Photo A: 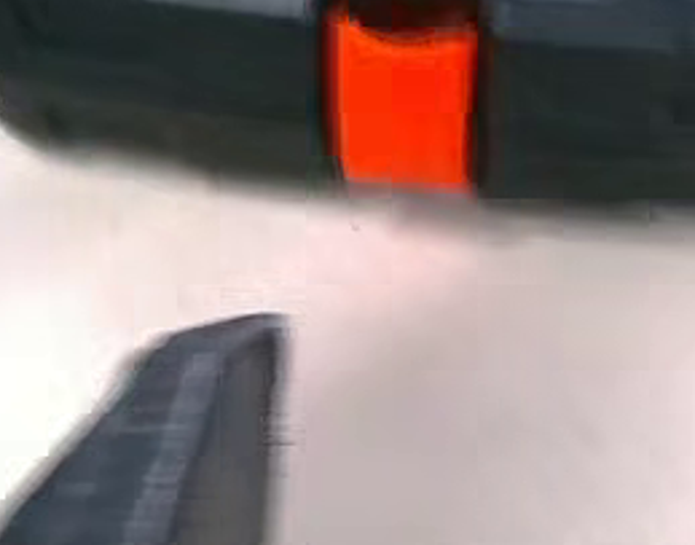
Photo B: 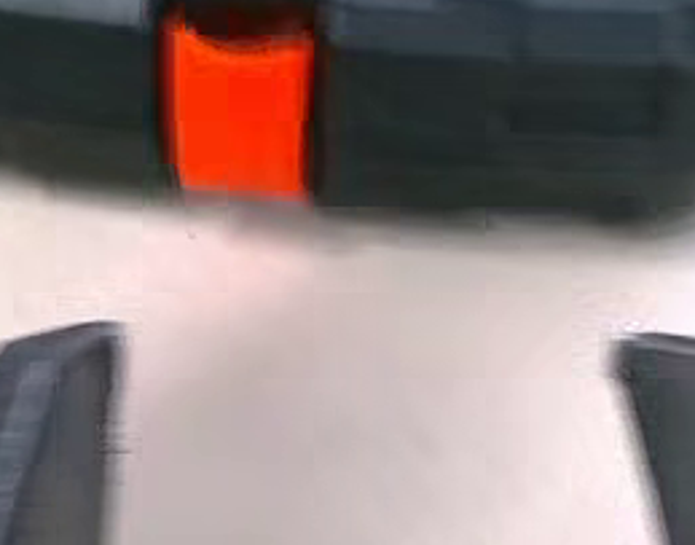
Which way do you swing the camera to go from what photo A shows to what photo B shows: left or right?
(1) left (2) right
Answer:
2
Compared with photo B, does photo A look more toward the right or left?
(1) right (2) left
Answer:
2
